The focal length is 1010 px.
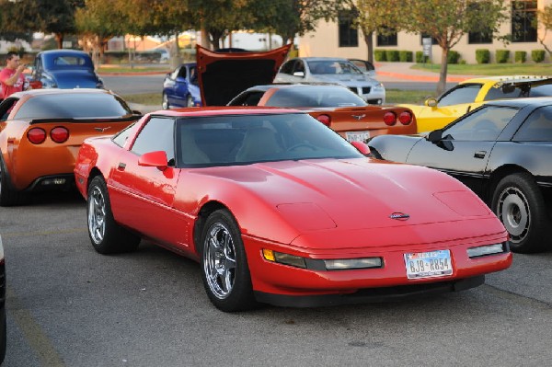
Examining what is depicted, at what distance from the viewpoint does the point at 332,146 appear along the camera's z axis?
797 centimetres

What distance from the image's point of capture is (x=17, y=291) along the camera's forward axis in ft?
24.9

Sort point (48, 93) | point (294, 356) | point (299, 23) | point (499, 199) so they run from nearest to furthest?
point (294, 356)
point (499, 199)
point (48, 93)
point (299, 23)

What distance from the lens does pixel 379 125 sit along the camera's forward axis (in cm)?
1273

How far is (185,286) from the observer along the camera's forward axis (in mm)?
7668

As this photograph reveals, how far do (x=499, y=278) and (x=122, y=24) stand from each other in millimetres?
29524

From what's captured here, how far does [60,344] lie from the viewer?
6.09 metres

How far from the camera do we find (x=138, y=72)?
6638 centimetres

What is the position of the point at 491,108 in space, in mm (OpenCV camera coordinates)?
(2070, -724, 9672)

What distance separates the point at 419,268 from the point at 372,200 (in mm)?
647

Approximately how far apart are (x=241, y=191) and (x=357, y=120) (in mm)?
6194

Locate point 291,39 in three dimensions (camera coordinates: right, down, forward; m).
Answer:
(0.59, -5.61, 39.19)

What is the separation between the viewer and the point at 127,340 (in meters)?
6.14

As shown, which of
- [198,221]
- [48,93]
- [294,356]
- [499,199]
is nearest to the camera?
[294,356]

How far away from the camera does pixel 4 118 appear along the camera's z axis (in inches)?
554

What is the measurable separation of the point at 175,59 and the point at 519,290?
39953mm

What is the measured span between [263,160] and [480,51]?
165 ft

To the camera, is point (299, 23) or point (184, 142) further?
point (299, 23)

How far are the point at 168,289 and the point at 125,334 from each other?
1.32 m

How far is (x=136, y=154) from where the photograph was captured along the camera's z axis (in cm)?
853

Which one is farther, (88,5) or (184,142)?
(88,5)

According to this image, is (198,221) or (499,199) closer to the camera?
(198,221)

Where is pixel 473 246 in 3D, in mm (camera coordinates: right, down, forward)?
(1252, 403, 6395)
